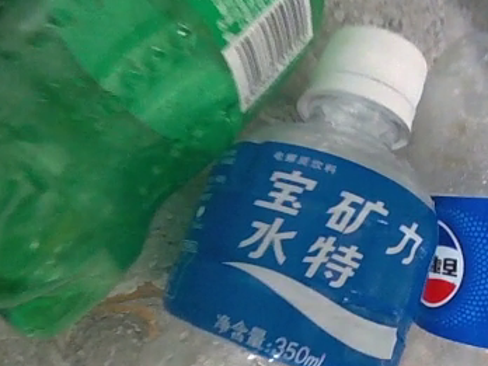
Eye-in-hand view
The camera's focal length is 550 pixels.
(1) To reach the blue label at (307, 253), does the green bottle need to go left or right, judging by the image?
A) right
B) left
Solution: A
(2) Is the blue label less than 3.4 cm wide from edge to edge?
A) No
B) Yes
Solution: A
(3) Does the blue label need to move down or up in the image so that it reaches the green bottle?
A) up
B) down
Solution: A
